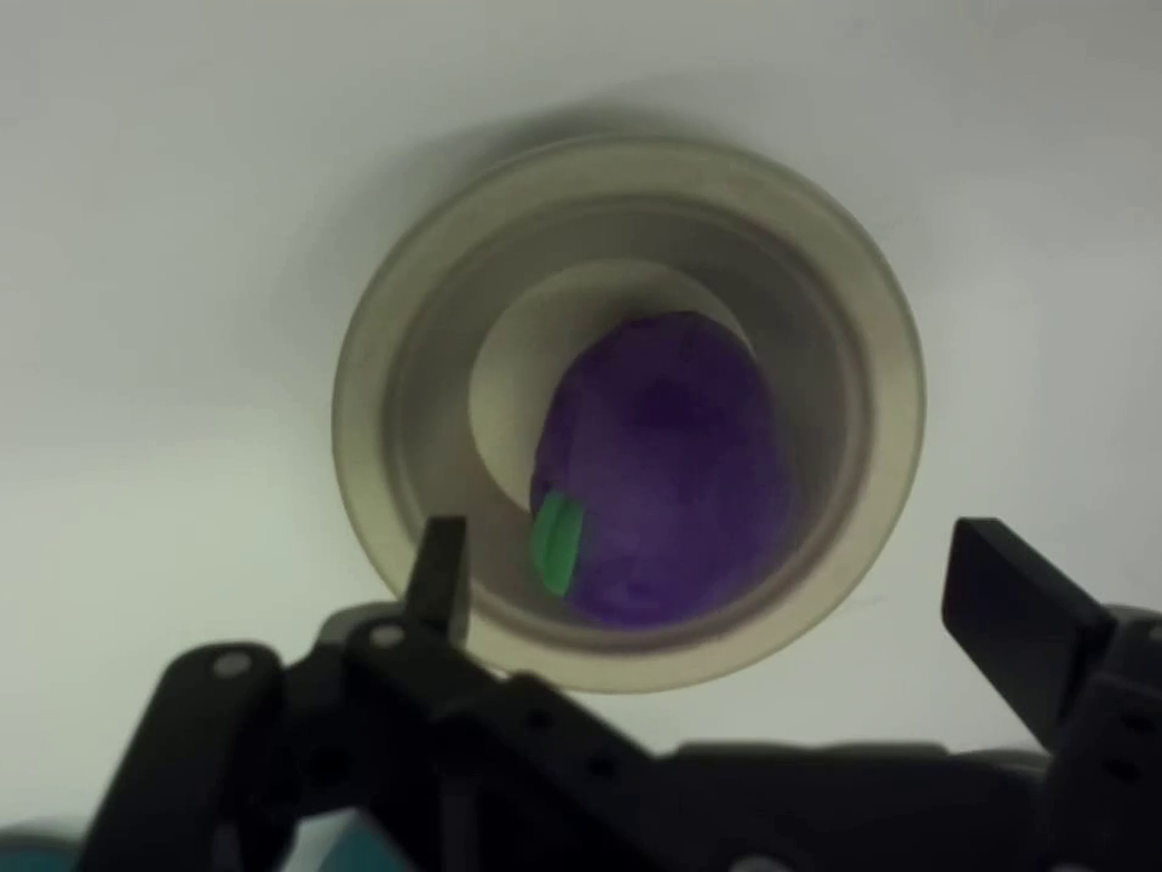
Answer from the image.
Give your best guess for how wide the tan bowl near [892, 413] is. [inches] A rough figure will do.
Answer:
The tan bowl near [892, 413] measures 6 inches across.
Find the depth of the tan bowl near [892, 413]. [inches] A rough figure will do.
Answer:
The tan bowl near [892, 413] sits 10 inches from the camera.
